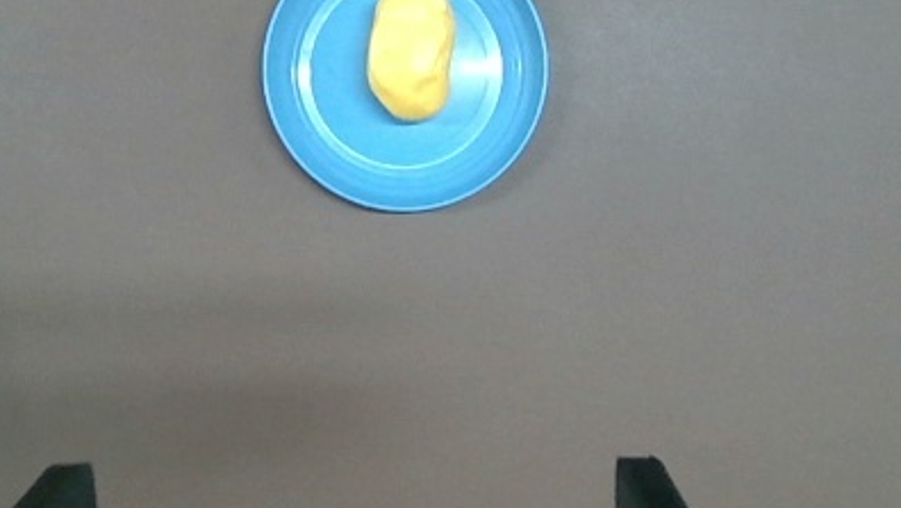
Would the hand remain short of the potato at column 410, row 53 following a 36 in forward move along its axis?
No.

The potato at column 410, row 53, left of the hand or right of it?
Right.

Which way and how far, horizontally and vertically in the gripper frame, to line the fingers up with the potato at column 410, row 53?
Right by 0.5 in / up by 3.0 in.

